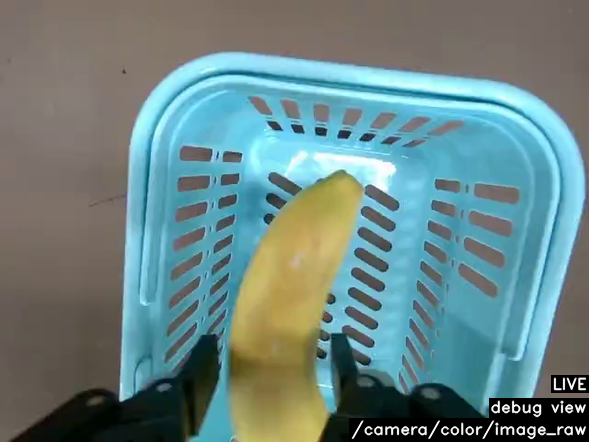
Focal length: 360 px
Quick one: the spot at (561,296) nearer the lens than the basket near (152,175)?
No.
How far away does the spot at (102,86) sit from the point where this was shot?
311mm.
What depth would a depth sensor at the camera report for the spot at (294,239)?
152mm.
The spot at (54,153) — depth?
323mm.
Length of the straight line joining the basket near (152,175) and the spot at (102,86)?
204mm.
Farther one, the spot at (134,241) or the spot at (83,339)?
The spot at (83,339).
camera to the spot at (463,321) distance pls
210mm.
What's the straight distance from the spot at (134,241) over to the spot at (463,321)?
188mm.
